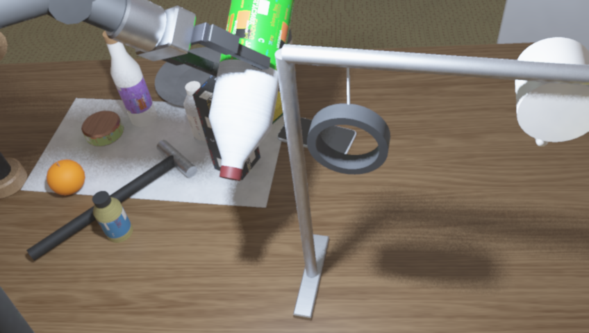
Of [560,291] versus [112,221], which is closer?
[560,291]

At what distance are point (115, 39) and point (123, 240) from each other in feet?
1.645

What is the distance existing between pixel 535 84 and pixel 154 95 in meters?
0.950

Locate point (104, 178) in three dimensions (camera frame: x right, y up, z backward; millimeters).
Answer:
(-394, -25, -1155)

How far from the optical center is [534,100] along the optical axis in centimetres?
57.4

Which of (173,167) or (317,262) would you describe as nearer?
(317,262)

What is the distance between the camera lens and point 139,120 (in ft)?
4.051

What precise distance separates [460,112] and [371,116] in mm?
620

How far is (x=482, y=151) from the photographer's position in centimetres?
111.3

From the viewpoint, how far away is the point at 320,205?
1.061 metres

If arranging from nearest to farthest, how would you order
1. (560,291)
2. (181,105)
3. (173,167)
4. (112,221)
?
(560,291) < (112,221) < (173,167) < (181,105)

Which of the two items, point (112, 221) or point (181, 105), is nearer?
point (112, 221)

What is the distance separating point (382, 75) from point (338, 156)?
0.643 metres

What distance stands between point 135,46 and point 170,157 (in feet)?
1.635

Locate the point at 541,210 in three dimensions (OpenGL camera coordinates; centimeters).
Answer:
(44.7, -8.0, -100.8)

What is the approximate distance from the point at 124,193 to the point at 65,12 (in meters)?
0.558

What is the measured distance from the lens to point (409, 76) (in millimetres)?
1282

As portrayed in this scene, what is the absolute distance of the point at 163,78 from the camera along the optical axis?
1.331 meters

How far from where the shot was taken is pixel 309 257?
89.7cm

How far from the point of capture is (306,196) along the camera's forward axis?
0.782 meters

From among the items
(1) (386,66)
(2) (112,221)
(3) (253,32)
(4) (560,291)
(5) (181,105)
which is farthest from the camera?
(5) (181,105)

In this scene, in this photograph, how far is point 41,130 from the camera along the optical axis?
1271mm

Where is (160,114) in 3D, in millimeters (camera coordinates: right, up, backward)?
(-307, 120, -1273)
